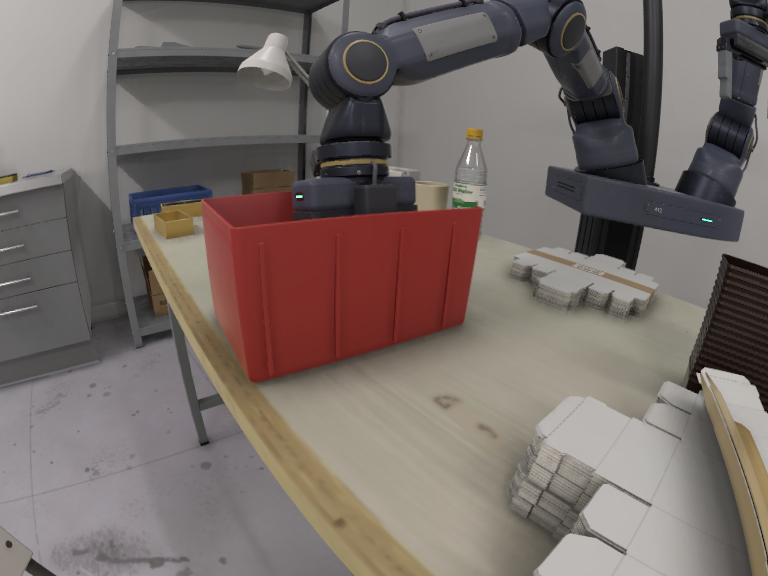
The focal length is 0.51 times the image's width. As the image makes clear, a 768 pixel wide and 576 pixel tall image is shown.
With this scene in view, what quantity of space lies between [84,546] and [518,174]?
2.526 m

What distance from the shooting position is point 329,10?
2106 millimetres

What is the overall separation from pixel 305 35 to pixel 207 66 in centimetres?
66.7

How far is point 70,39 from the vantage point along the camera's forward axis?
125.3cm

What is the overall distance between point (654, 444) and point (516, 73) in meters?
2.304

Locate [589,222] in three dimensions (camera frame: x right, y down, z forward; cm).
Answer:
(56.2, -17.9, 97.1)

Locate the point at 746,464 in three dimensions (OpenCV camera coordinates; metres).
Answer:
(0.164, 0.080, 0.112)

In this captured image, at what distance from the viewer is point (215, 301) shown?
14.51 inches

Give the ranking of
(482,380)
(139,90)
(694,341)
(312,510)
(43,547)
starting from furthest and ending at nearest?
1. (139,90)
2. (43,547)
3. (694,341)
4. (482,380)
5. (312,510)

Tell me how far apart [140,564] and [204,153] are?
198.2 cm

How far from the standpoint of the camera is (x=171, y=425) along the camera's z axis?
1204mm

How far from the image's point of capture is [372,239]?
1.000 ft

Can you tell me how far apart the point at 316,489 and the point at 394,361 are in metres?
0.152

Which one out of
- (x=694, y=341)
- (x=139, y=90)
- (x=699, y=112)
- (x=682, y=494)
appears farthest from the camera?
(x=139, y=90)

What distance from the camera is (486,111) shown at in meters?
2.180

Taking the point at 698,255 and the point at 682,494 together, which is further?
the point at 698,255

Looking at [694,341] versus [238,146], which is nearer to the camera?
[694,341]

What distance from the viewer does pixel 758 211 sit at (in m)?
1.143

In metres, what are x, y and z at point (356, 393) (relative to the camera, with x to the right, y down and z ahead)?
(-0.021, 0.080, 0.292)

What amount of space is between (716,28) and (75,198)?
3.215 m

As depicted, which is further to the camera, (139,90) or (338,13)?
(338,13)

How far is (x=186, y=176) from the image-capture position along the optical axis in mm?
1954

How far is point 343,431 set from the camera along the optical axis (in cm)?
25.1
